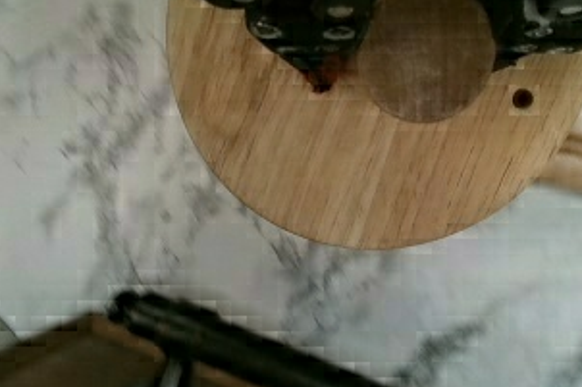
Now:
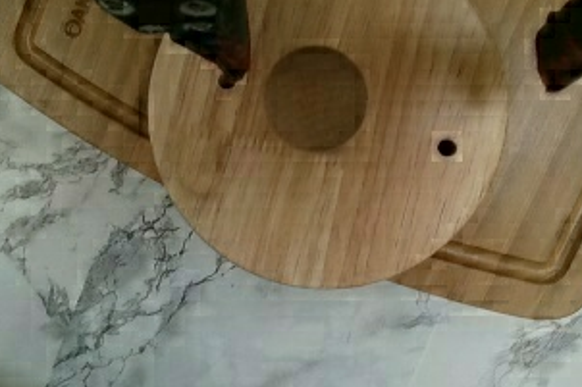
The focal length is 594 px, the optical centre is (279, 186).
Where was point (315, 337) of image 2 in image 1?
[531, 261]
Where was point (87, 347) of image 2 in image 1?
[315, 283]
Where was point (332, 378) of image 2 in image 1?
[551, 298]
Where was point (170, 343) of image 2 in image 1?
[391, 275]
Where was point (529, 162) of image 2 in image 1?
out of view
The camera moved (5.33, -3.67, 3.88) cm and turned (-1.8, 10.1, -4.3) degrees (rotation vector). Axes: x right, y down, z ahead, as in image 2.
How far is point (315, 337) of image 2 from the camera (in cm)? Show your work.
Match in image 1: (531, 261)
Lens distortion: small
Corrected for the turn = (531, 261) rotated by (1.8, -10.1, 4.3) degrees = (409, 252)
Disparity in x = 409 - 315 = 94 px
Pixels from centre = 409 - 279 = 130 px
Depth = (focal length * move right - pixels from centre * move ahead) / disparity = (594 * 5.33 - 130 * 3.88) / 94 = (3166.02 - 504.4) / 94 = 2661.62 / 94 = 28.3 cm
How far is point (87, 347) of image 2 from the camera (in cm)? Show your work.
Match in image 1: (315, 283)
Lens distortion: small
Corrected for the turn = (315, 283) rotated by (1.8, -10.1, 4.3) degrees = (203, 263)
Disparity in x = 203 - 87 = 116 px
Pixels from centre = 203 - 279 = -76 px
Depth = (focal length * move right - pixels from centre * move ahead) / disparity = (594 * 5.33 - (-76) * 3.88) / 116 = (3166.02 - (-294.88)) / 116 = 3460.9 / 116 = 29.8 cm
